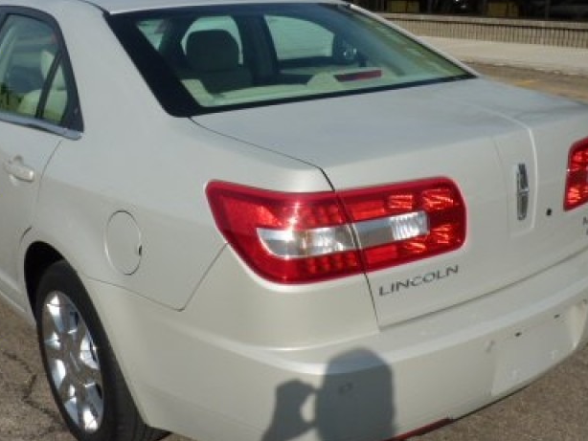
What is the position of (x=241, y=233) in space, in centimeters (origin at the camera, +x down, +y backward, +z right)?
(3, -206, -13)

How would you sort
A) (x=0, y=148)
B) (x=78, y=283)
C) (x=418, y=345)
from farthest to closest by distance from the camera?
1. (x=0, y=148)
2. (x=78, y=283)
3. (x=418, y=345)

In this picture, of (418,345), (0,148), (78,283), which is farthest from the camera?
(0,148)

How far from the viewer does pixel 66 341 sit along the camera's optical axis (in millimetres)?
2815

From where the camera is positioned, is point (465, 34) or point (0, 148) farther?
point (465, 34)

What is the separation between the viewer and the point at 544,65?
13.3 meters

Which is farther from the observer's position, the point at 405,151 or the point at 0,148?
the point at 0,148

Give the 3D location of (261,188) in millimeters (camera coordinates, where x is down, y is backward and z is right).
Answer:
(-80, -2049, -82)

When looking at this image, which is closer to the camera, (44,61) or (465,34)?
(44,61)

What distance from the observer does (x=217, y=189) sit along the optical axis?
6.95 ft

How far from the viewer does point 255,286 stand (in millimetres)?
2031

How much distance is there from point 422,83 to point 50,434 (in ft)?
6.23

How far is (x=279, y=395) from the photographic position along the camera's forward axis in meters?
2.05

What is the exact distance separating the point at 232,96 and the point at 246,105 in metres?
0.12

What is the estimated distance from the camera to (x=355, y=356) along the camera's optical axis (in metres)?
2.06

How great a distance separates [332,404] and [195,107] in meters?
1.00

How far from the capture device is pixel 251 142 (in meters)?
2.23

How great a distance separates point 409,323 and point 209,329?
0.54 meters

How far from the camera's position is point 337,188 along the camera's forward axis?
2.04 metres

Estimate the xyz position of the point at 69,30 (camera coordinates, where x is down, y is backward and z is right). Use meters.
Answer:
(-0.68, -2.87, -0.80)

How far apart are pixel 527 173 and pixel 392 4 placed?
18800 mm

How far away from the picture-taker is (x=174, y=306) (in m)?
2.20

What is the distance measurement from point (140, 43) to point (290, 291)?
1.17 metres
